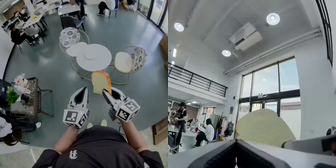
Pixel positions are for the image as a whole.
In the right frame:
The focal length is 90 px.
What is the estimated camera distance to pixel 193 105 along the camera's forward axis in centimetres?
639.9

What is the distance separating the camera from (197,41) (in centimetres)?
465.3

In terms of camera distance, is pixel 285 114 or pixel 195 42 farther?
pixel 195 42

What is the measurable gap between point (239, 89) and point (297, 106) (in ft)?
10.94

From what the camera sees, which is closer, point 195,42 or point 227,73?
point 195,42

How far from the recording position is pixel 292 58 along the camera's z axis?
4.29 m

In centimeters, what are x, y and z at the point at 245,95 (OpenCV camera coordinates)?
(-37.2, 65.7, 522.6)

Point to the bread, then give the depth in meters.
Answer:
(264, 129), 0.158 meters

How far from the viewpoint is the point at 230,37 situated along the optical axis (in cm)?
479.6

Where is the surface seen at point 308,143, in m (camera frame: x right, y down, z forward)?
(0.089, 0.083, 0.108)

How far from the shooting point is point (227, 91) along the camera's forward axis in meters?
5.92

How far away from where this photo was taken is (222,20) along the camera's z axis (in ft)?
12.86

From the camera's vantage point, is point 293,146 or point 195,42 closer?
point 293,146

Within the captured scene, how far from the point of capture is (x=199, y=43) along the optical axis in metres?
4.80

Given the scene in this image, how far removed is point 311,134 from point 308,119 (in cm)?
48.9

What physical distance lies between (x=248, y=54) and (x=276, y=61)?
1.80 metres

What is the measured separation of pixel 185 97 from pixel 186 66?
7.026 feet

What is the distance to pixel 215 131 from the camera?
2.77 meters
